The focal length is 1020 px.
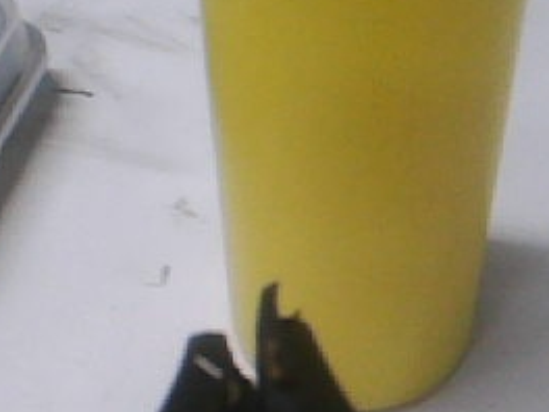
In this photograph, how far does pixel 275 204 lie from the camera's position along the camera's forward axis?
189 mm

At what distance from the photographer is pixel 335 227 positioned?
189 mm

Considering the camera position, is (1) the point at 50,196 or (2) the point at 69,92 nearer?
(1) the point at 50,196

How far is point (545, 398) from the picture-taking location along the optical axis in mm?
256

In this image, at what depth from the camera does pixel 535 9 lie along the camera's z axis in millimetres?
361

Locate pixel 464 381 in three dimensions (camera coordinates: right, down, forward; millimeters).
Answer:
(47, 43, 259)

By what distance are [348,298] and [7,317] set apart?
4.43 inches

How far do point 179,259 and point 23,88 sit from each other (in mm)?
74

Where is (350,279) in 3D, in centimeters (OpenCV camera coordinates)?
(1.5, 1.4, 20.0)

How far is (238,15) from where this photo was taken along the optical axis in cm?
15.9

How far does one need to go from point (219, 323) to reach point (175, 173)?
0.058 meters

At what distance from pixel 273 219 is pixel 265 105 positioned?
0.030 m

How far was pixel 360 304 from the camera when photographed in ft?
0.677

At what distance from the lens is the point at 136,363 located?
0.872ft

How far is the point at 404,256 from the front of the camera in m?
0.197

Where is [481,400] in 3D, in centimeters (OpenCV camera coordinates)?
(5.0, 4.7, 25.5)

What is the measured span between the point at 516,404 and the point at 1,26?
0.592 ft

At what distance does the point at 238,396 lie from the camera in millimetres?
96
